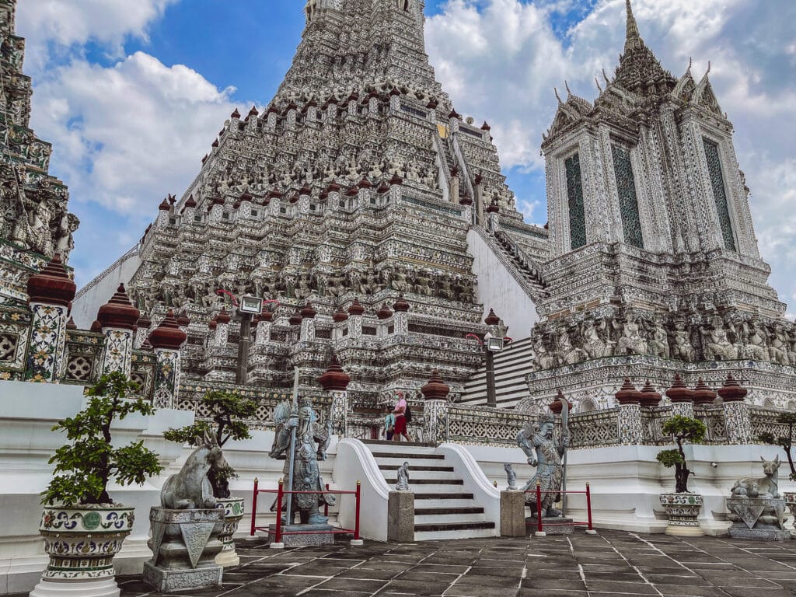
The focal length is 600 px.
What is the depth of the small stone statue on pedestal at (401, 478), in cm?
800.0
